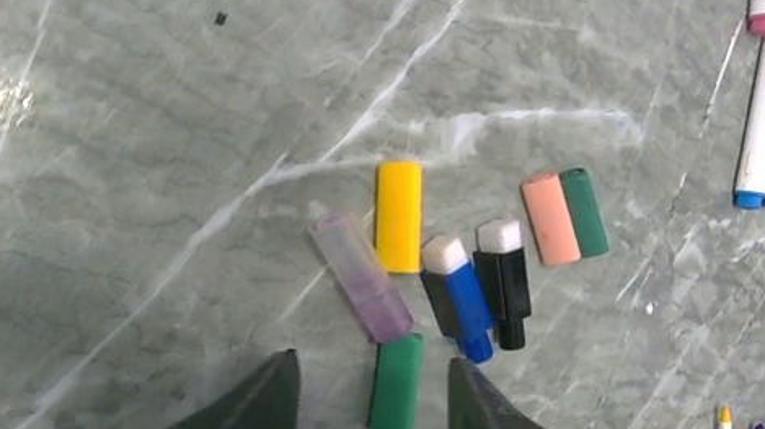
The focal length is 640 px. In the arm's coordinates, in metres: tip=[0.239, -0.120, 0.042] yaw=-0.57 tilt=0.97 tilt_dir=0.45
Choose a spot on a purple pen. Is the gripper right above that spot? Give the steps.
Purple pen: at (348, 253)
Going straight down, the gripper lands at: (308, 349)
Gap right in the picture ≈ 0.010 m
Gap up in the picture ≈ 0.027 m
Picture right, in the arm's axes = (cos(yaw), sin(yaw)) = (cos(-0.57), sin(-0.57)) = (0.842, -0.540)
Picture up, in the arm's axes = (-sin(yaw), cos(yaw)) = (0.540, 0.842)
Move = gap right × picture right + gap up × picture up = 0.010 × (0.842, -0.540) + 0.027 × (0.540, 0.842) = (0.023, 0.017) m
Target = tip + move = (0.239, -0.120) + (0.023, 0.017) = (0.262, -0.103) m
Length of the move = √(0.023² + 0.017²) = 0.029 m
Lined up (within 0.02 m)? 0.029 ≥ 0.02, so no
